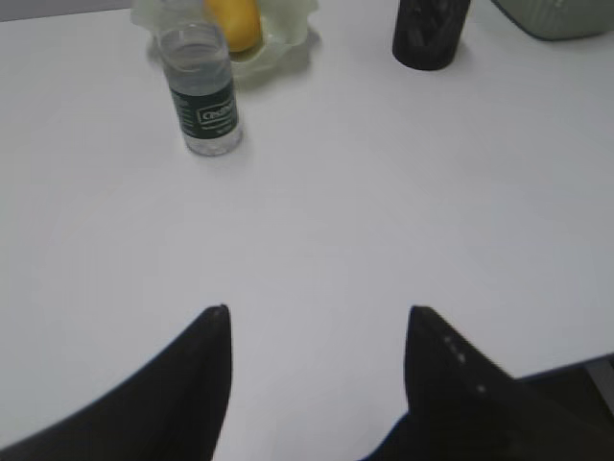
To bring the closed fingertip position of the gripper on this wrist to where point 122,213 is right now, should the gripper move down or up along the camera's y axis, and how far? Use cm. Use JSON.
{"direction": "up", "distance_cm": 3.2}

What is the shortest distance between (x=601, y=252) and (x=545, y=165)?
0.100 meters

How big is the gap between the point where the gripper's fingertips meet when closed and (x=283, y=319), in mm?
231

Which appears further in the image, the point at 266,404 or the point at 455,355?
the point at 266,404

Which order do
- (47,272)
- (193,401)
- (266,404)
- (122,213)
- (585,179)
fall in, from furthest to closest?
(585,179), (122,213), (47,272), (266,404), (193,401)

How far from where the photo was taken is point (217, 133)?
16.77 inches

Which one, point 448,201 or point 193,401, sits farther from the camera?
point 448,201

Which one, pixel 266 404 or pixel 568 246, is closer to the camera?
pixel 266 404

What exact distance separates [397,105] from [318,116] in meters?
0.088

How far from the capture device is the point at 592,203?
426 millimetres

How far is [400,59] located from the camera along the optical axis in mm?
554

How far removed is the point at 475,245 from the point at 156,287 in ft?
0.846

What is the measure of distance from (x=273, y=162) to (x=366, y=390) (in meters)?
0.224

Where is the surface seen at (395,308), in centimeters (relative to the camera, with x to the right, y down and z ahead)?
(6.7, 7.1, 35.4)

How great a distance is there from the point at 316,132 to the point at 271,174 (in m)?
0.073

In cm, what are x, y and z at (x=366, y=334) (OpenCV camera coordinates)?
(4.3, 8.7, 34.0)

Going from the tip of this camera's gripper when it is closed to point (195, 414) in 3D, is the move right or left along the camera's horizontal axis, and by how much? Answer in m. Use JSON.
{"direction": "left", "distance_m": 0.023}

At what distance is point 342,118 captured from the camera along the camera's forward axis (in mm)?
491

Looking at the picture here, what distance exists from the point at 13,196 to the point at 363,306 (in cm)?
31.3

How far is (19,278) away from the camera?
1.186 ft

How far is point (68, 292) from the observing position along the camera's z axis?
355 mm

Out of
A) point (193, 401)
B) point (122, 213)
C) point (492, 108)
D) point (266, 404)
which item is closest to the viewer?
point (193, 401)

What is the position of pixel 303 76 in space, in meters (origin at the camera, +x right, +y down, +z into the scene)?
(-0.003, -0.156, 0.536)

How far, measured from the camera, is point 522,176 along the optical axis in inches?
17.53

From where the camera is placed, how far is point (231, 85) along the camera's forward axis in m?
0.408

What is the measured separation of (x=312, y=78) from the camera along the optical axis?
53.4 cm

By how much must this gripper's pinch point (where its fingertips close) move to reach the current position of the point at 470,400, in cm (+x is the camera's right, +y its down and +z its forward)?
(2.4, -0.1, -4.3)
